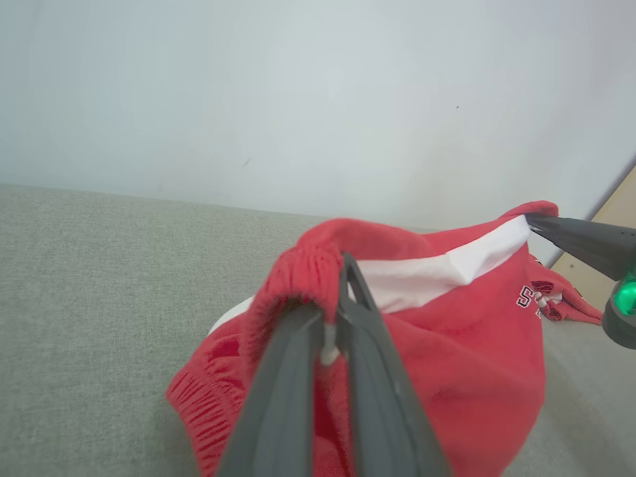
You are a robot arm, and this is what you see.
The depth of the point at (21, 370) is 5.6 inches.
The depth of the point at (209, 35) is 15.5 inches.
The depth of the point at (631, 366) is 15.5 inches.
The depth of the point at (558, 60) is 26.8 inches.
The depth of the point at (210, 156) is 18.9 inches.
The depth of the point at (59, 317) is 6.7 inches.
